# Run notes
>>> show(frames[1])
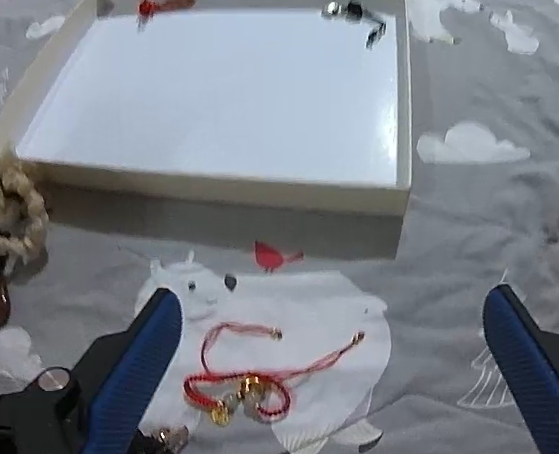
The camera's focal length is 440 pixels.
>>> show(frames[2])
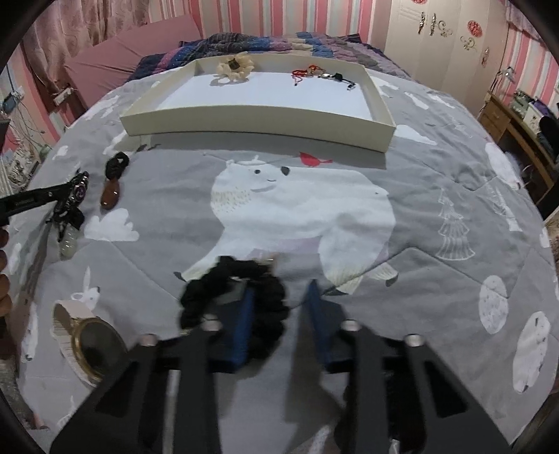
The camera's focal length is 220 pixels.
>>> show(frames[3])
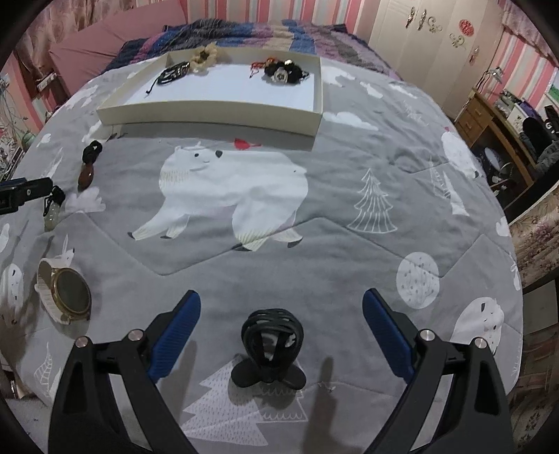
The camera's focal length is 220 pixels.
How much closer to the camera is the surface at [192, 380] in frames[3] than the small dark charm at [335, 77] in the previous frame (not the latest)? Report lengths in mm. 186 millimeters
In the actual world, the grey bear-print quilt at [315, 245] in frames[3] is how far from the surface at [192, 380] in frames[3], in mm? 141 millimeters
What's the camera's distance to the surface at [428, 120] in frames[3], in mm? 314 millimeters
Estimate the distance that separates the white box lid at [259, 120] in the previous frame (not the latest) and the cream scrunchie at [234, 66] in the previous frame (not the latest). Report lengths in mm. 223 millimeters
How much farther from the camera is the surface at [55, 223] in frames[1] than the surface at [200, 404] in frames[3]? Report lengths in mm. 192 millimeters
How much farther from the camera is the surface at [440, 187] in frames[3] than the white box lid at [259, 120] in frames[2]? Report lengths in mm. 36 millimeters
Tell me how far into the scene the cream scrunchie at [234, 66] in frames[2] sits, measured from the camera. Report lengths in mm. 300 millimeters
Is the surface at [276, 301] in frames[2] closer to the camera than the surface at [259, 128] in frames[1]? yes
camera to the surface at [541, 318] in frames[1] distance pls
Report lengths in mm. 220 millimeters
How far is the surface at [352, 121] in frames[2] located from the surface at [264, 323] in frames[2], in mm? 182 millimeters
